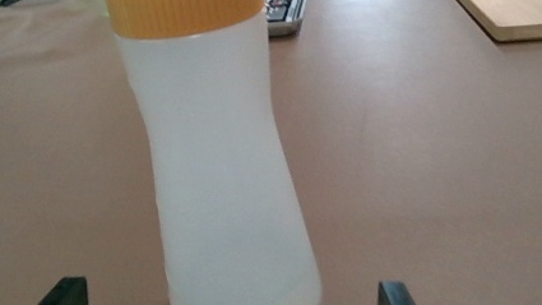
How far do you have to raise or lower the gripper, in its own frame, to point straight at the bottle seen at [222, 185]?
Up: 0.031 metres
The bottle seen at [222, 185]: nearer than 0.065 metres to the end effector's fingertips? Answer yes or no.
Yes
